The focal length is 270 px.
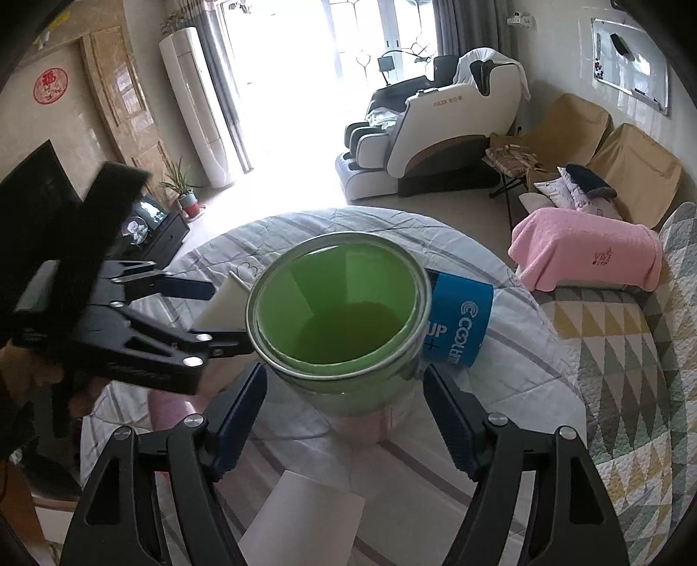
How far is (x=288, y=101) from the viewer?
7.736ft

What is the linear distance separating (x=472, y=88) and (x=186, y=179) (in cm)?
237.5

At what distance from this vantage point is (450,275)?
182mm

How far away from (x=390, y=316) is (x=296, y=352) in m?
0.046

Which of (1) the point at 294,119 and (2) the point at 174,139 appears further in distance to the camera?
(1) the point at 294,119

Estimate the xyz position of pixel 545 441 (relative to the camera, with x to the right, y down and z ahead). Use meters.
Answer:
(0.067, 0.047, 0.060)

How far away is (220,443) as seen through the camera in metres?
0.066

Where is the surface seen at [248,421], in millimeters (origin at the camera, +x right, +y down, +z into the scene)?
(-36, 47, 91)

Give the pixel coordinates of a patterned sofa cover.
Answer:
[632,370]

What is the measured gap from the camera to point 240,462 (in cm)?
16.9

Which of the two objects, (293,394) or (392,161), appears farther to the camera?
(392,161)

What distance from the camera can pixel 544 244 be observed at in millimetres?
535

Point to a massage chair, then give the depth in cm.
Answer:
(436,131), 125.9 cm

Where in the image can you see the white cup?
(227,305)

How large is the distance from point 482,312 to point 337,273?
10.2 cm

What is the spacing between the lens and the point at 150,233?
148.0 cm

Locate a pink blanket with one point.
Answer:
[588, 257]

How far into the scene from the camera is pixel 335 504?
110 mm

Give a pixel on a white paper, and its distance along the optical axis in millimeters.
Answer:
(305, 518), 102 millimeters

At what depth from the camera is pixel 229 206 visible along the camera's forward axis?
6.451ft

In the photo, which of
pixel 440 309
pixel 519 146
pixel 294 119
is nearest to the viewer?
pixel 440 309
